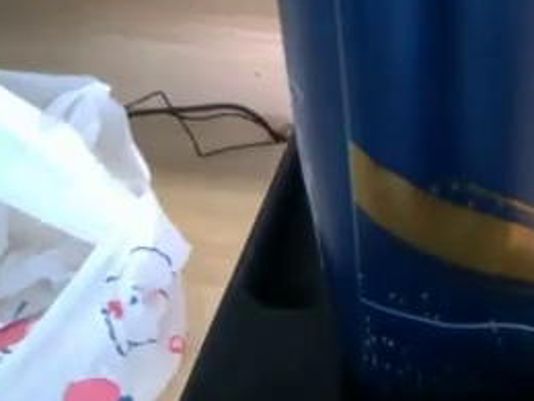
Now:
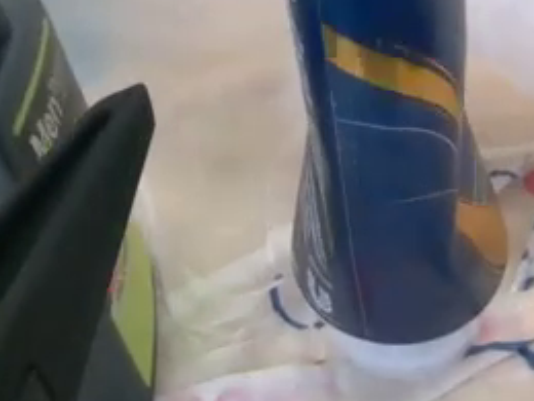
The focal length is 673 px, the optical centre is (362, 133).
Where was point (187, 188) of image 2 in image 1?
out of view
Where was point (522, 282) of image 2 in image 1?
hidden
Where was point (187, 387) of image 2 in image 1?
out of view
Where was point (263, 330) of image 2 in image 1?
out of view
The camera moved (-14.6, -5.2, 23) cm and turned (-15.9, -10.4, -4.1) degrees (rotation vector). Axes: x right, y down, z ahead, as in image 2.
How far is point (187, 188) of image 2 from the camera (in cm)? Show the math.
Match in image 1: out of view, so can't triangulate
Estimated depth: about 21.5 cm
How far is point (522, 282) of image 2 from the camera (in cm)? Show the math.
Match in image 1: hidden, so can't triangulate
Estimated depth: about 18.3 cm
